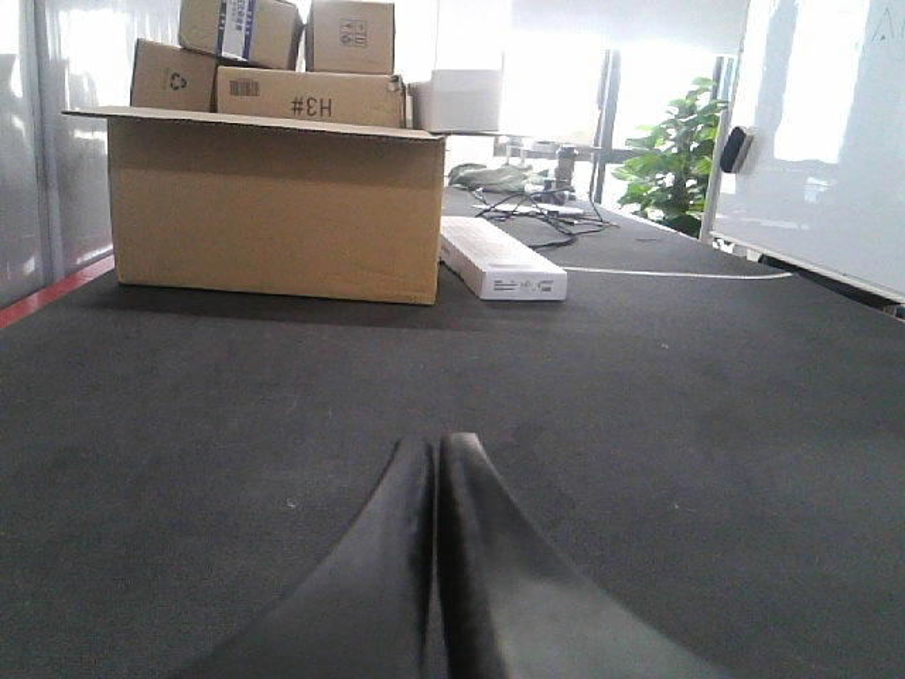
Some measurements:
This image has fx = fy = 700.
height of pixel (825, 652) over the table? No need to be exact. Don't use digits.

Zero inches.

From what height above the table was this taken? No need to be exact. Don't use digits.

Ten inches.

